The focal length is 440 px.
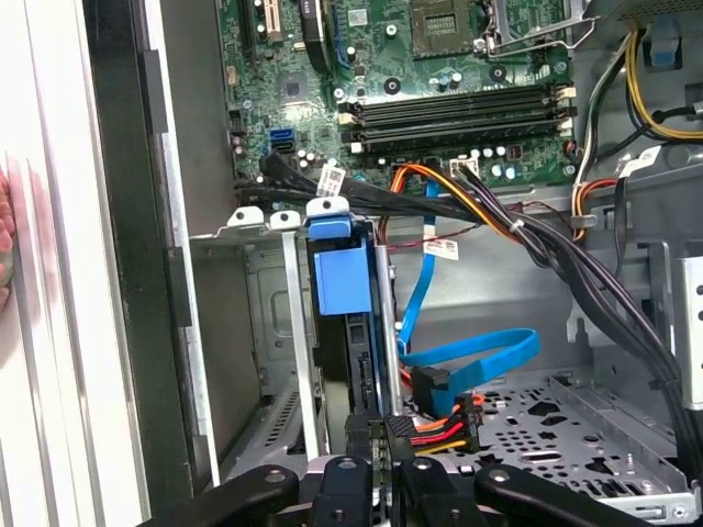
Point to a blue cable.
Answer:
(497, 362)

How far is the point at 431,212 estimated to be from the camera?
26.3 centimetres

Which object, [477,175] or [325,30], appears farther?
[477,175]

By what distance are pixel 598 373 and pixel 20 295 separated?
45.6 centimetres

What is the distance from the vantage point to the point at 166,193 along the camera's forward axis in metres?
0.171

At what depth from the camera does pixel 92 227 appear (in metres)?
0.348

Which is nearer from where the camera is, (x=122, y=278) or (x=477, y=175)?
(x=122, y=278)

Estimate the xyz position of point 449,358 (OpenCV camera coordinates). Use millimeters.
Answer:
(51, 46, 222)

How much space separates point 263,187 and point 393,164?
0.088m

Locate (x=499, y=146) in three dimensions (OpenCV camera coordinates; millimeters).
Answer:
(106, -86, 307)

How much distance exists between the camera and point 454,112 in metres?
0.306

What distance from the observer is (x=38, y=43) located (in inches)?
13.49

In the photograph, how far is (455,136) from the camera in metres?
0.298

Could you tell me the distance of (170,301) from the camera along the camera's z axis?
17.0 cm

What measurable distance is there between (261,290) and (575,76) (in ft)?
0.925

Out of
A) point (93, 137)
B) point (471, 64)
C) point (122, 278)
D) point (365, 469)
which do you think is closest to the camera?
point (365, 469)

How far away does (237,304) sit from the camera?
305mm

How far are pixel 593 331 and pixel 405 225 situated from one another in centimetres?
14.2
